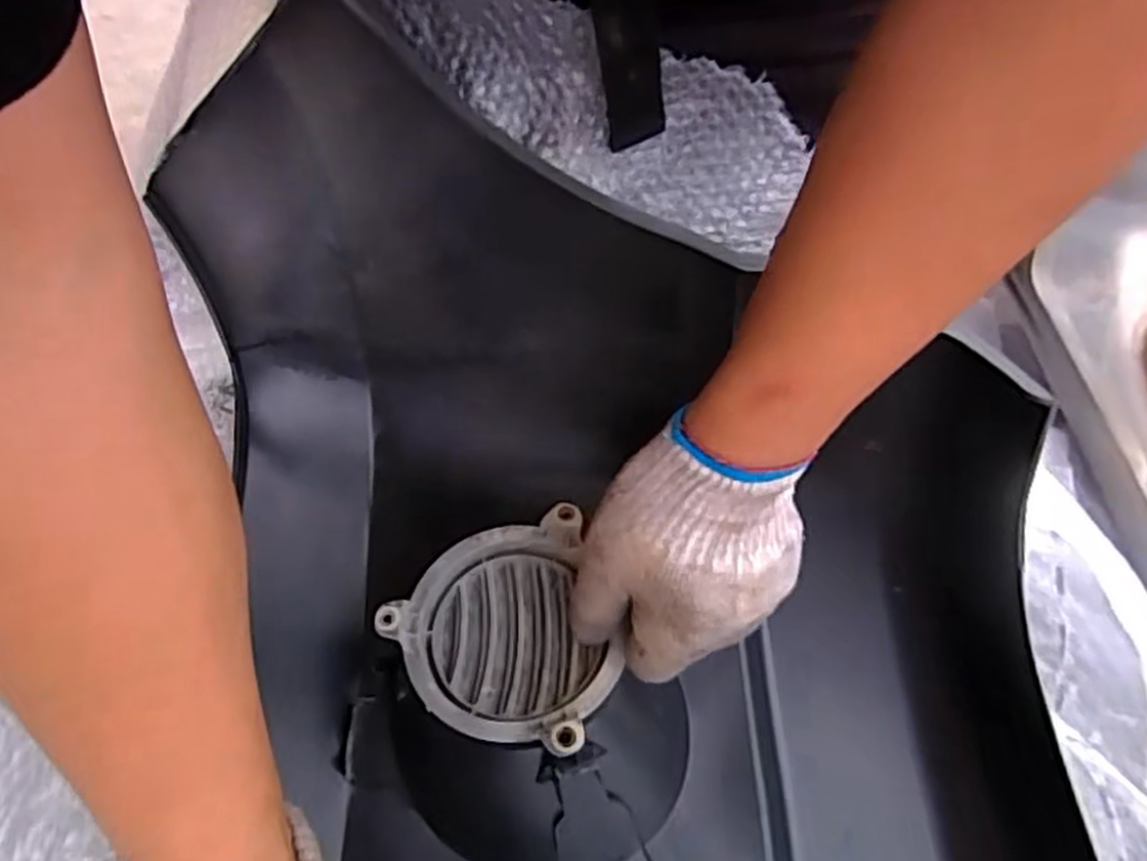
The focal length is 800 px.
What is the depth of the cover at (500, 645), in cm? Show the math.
Opposite edges: (484, 530), (566, 756)
Actual size: about 13.0 cm
Size in pixels = sqrt((566 - 484)^2 + (756 - 530)^2) = 240 px
Distance from the camera = focal length * actual size / size in pixels = 800 * 13.0 / 240 = 43.3 cm
